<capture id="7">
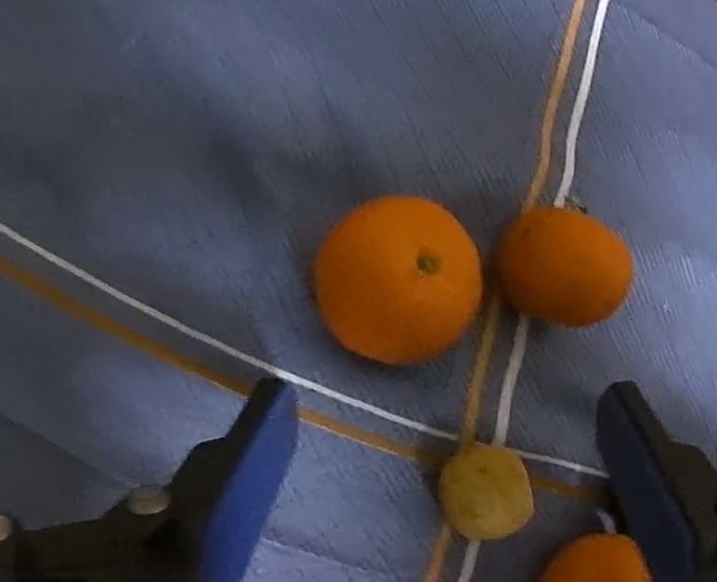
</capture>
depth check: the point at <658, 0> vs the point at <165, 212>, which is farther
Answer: The point at <658, 0>.
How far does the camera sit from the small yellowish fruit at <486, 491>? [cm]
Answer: 13.1 cm.
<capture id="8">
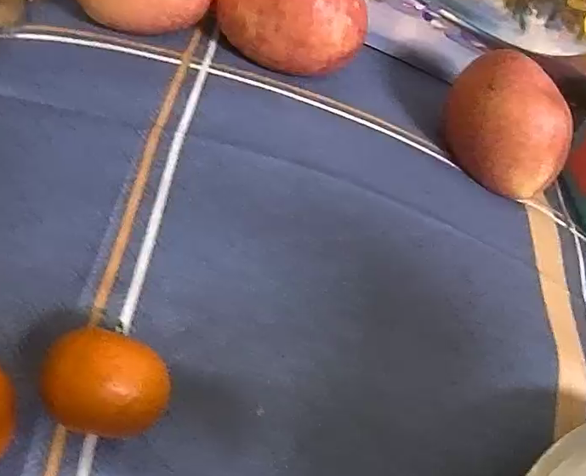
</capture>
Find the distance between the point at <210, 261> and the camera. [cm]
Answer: 18.9 cm.
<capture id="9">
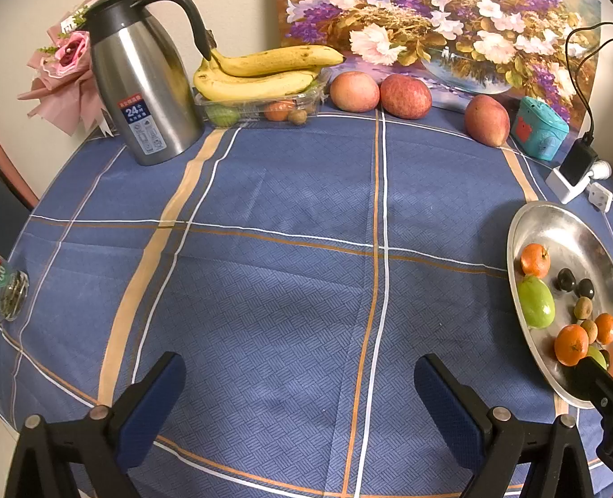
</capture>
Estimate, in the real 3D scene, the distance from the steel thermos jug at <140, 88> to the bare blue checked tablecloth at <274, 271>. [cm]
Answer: 28.7 cm.
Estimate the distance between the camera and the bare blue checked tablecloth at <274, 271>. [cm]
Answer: 24.0 cm.
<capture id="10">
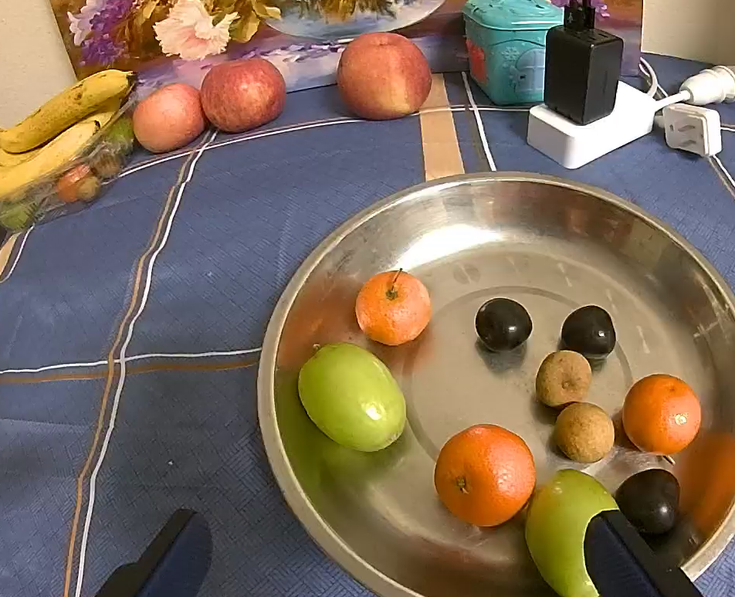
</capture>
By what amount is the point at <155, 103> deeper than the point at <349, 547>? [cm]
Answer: 23.6 cm.
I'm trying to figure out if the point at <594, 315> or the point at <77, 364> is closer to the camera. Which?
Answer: The point at <594, 315>.
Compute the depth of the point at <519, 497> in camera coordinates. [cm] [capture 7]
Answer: 13.2 cm.
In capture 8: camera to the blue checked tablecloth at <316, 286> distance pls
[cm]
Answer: 20.0 cm.
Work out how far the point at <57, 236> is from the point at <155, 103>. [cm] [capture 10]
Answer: 15.2 cm.
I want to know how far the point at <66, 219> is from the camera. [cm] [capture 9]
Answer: 31.3 cm.
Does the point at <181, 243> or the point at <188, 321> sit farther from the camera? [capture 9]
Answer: The point at <181, 243>.
